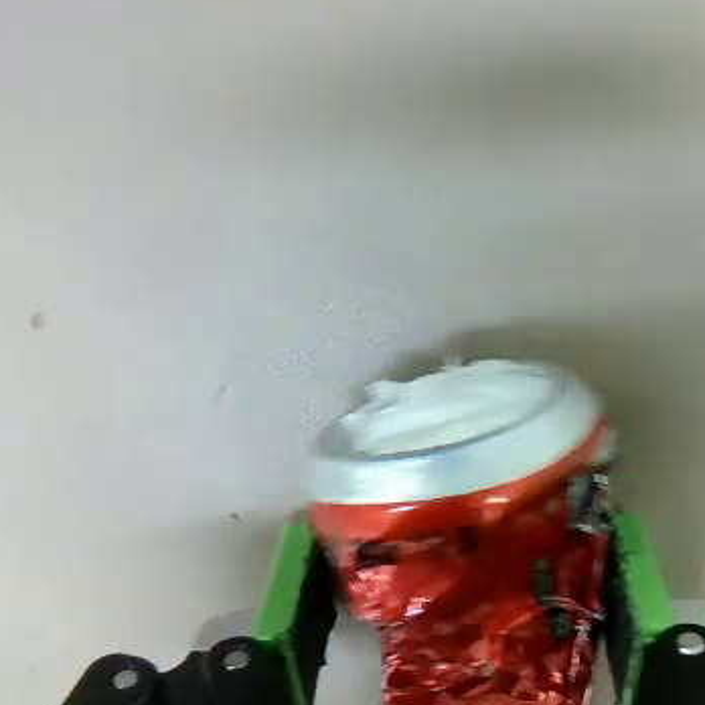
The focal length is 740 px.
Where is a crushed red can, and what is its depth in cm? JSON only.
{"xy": [450, 473], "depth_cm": 11.5}
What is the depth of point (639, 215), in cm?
14.6
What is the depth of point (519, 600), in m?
0.121
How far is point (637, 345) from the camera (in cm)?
15.1
